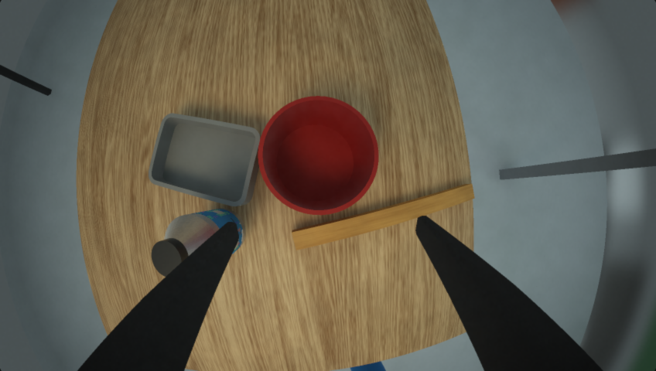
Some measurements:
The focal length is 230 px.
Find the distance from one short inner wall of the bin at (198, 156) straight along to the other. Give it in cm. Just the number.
14
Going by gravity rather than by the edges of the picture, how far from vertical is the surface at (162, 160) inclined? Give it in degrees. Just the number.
1
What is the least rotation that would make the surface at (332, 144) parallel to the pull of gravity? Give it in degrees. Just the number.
90
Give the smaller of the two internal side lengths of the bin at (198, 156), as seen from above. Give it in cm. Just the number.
9
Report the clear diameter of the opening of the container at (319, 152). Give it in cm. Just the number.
12
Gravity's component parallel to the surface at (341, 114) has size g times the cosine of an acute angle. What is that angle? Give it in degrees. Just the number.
2
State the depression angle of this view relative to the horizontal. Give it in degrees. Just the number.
83
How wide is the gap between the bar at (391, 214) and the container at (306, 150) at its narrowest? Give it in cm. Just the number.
2
